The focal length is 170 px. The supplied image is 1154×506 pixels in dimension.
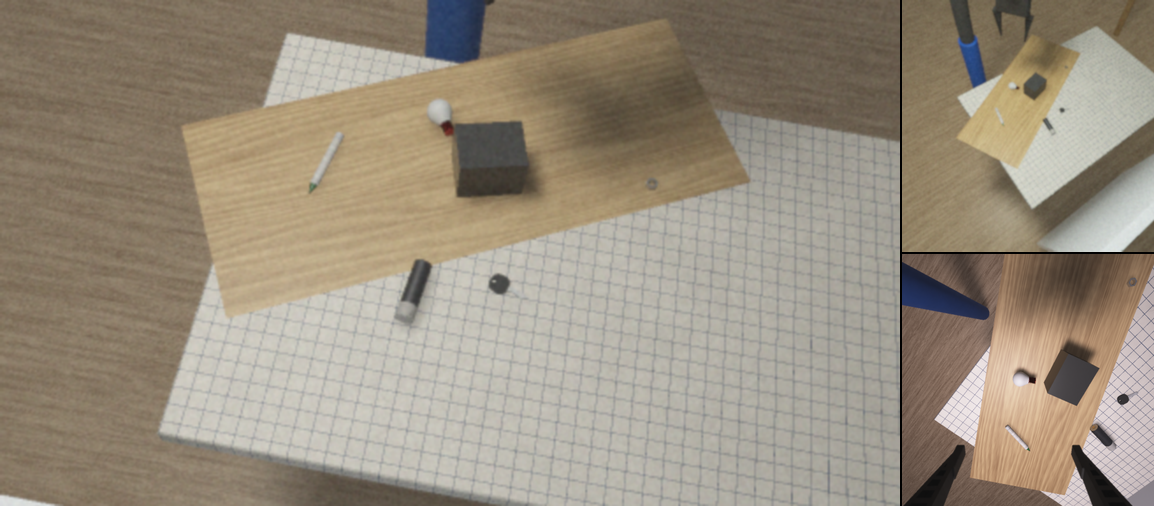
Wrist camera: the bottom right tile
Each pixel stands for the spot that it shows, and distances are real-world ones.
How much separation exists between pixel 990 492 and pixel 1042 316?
178.9 centimetres

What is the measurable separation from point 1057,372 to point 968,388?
0.20 metres

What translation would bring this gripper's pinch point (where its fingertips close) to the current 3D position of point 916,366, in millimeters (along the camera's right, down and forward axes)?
(-829, -149, 1114)

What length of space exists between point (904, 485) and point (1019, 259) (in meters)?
2.12

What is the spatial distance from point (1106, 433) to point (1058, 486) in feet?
0.64

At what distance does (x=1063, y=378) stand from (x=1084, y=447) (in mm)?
217

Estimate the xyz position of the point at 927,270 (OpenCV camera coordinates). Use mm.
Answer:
(-641, -701, 1053)

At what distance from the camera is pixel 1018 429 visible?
1.301 feet

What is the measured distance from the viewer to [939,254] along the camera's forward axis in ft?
3.38

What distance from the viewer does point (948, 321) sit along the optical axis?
114.4cm

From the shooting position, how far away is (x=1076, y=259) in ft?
0.98

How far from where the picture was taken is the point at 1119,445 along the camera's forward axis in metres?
0.41

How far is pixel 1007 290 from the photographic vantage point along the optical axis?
0.31 metres

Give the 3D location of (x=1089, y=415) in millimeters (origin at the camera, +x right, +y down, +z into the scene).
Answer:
(139, 80, 388)

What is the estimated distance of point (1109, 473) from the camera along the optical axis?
0.44 metres

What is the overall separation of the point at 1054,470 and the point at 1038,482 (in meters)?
0.06

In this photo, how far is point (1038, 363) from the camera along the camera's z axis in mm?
352

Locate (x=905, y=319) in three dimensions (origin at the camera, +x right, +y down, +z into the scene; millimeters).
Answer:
(-852, -416, 1136)

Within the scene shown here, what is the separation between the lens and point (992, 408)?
1.246ft
